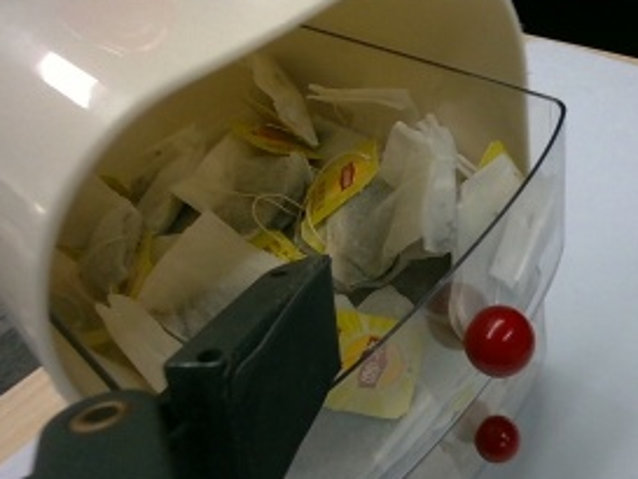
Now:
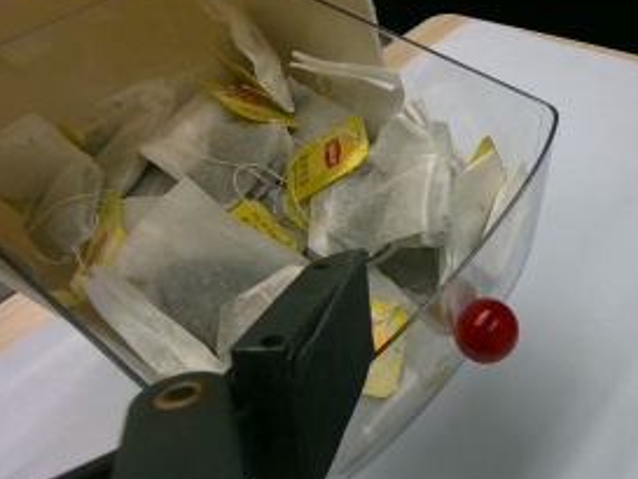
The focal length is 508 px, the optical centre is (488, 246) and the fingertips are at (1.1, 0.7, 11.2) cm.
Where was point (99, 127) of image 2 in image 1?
[142, 175]
